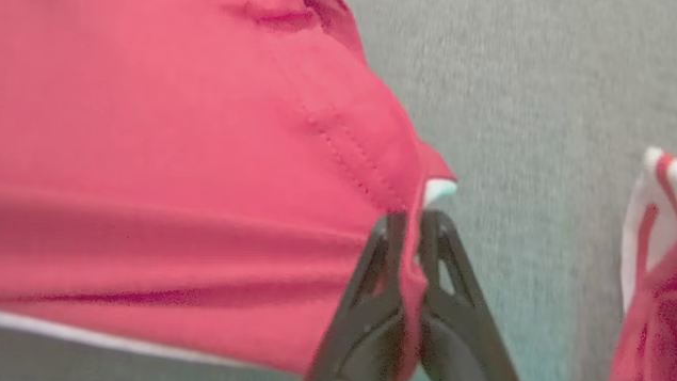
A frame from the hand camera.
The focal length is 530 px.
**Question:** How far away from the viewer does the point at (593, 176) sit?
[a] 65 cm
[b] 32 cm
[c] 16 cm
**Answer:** [c]

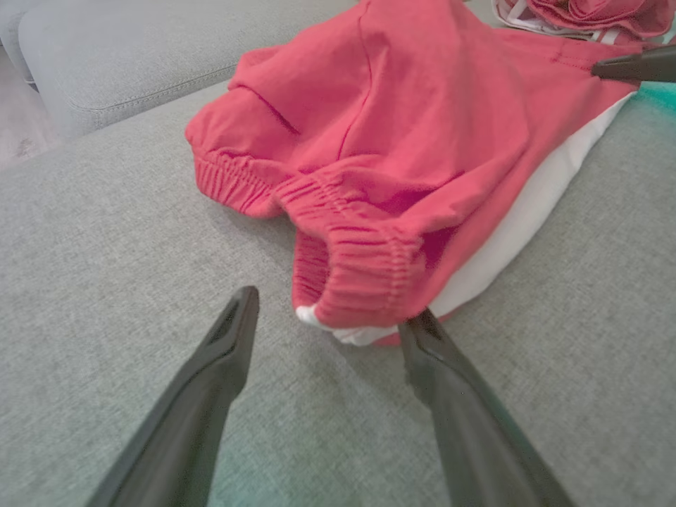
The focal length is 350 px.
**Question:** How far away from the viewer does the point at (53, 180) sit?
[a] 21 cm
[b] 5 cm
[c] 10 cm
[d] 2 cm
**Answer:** [a]

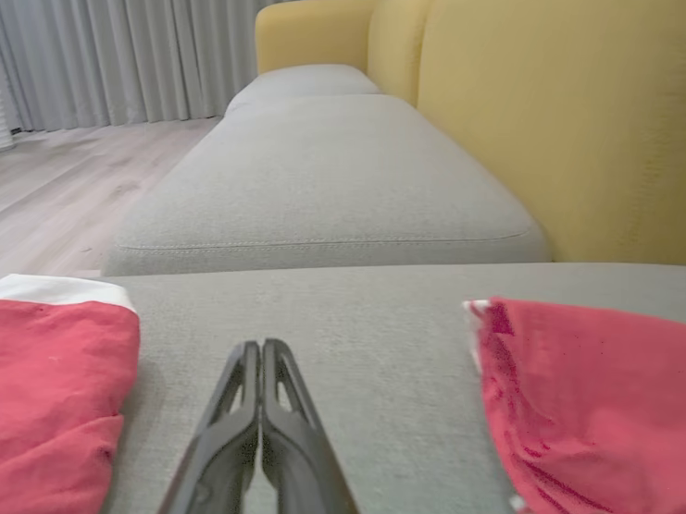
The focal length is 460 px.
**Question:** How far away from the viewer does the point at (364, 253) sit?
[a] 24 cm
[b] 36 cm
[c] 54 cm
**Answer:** [c]

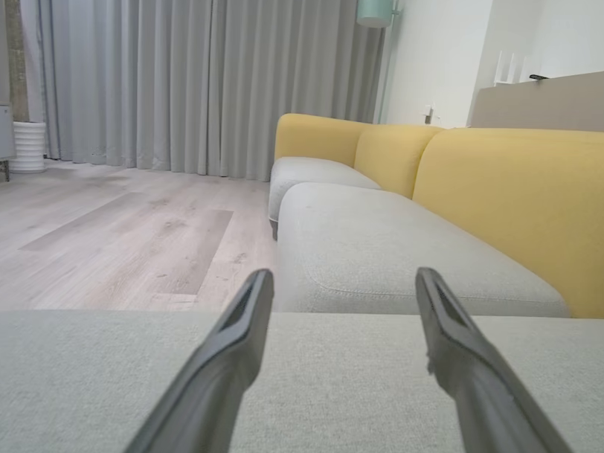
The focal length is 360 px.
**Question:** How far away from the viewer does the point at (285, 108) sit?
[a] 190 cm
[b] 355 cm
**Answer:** [b]

